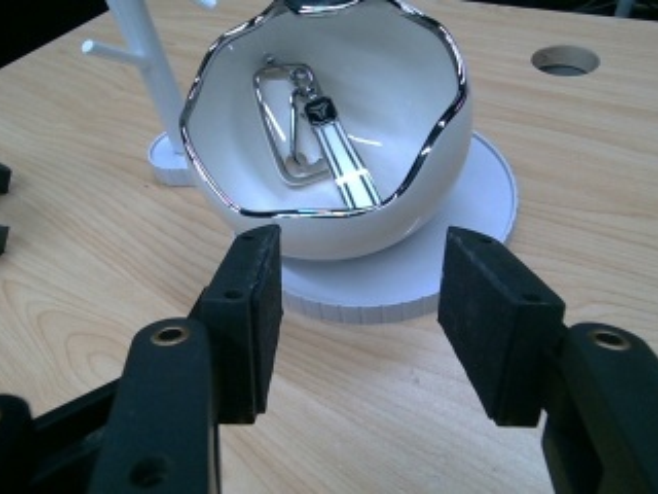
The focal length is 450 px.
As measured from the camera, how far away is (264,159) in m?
0.26

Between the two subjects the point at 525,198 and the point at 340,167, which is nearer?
the point at 340,167

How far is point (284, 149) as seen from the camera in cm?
25.7

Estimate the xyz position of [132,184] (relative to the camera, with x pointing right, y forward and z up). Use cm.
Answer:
(-14.4, 32.5, 4.6)

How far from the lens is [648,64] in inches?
13.25

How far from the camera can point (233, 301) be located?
0.244ft

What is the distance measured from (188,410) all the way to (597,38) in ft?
1.45

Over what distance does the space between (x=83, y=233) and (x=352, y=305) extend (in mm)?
199

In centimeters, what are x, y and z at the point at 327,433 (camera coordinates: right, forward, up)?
(0.0, 19.2, -8.0)

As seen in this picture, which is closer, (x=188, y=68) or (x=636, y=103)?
(x=636, y=103)

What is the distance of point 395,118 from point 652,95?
0.643 ft

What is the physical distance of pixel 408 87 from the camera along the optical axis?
0.804 ft

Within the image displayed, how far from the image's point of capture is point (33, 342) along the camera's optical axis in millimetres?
246

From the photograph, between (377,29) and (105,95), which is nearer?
(377,29)

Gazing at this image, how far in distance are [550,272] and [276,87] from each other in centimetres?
17.7

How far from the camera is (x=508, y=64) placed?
1.183 feet

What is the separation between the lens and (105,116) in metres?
0.40

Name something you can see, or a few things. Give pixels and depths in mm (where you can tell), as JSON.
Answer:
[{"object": "striped strap", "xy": [344, 163], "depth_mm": 217}, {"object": "white bowl", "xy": [334, 221], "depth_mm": 177}, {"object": "white stand", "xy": [465, 221]}]
